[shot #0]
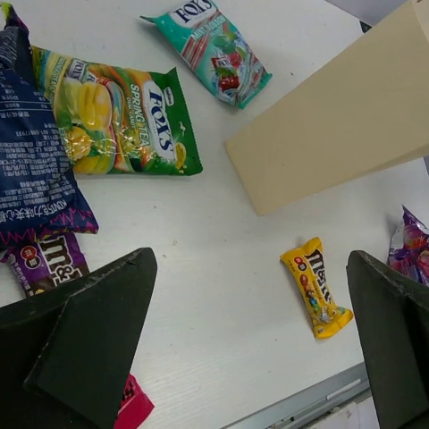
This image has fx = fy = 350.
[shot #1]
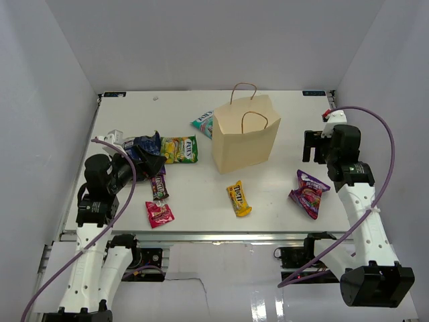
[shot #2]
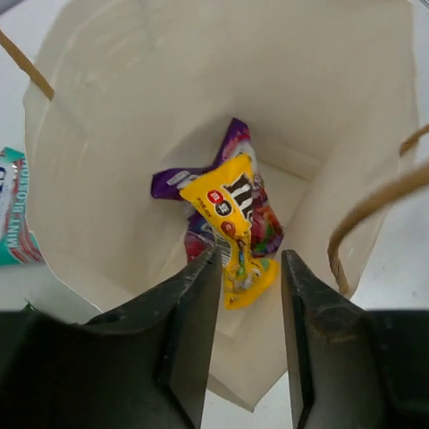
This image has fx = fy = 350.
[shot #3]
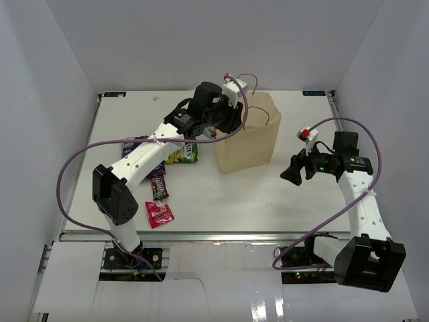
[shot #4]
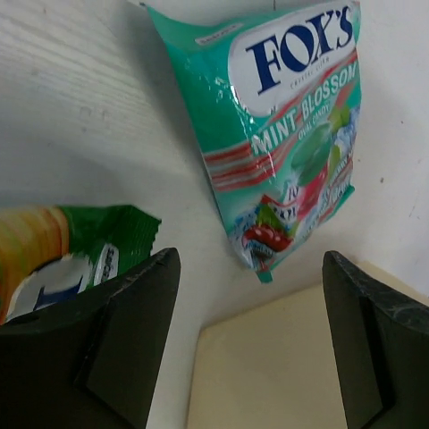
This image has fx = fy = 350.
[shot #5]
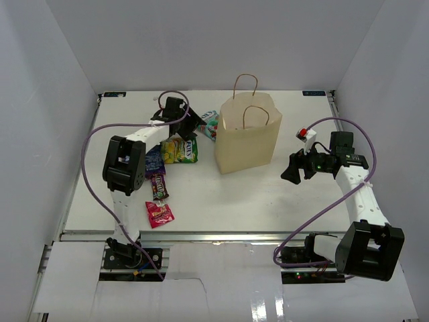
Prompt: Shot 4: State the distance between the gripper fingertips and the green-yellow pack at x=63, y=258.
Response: 7.1 centimetres.

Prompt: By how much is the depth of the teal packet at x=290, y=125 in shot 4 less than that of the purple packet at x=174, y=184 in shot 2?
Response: 15.8 centimetres.

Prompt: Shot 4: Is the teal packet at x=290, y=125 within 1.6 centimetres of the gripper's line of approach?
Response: Nope.

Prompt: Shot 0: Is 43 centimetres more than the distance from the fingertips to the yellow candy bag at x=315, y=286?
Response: Yep.

